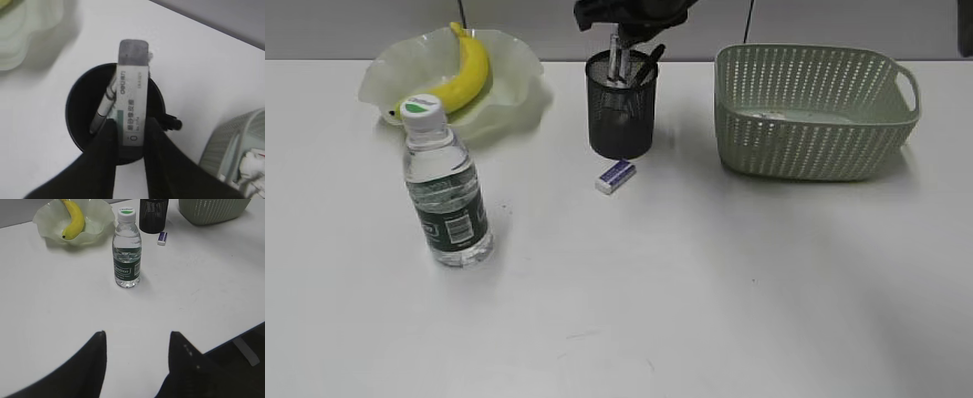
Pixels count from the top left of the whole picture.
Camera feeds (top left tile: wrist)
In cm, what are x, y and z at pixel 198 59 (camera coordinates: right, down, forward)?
(9.1, -4.4, 28.5)

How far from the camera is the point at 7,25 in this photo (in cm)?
27.4

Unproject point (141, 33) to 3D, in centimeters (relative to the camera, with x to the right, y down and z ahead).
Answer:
(1.1, -8.1, 28.2)

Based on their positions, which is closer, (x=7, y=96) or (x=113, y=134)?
(x=113, y=134)

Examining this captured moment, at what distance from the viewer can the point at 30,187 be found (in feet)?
0.774

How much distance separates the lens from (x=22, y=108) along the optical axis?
0.249m

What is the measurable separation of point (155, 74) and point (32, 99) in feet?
0.521

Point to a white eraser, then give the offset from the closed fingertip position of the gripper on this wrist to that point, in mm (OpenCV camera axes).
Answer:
[134,95], offset (1, -24, -19)

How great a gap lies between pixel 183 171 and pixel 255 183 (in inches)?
8.79

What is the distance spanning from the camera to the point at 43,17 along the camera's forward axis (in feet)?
0.893

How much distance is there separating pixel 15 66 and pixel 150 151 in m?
0.230

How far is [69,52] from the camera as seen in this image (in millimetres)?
267

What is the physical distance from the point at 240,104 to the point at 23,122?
28.0 cm

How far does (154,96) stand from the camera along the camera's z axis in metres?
0.180

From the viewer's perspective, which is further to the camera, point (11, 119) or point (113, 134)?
point (11, 119)

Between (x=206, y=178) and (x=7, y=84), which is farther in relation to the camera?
(x=7, y=84)

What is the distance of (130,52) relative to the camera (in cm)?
10.2

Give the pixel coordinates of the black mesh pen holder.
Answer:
[74,103]

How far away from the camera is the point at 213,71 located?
11.17 inches
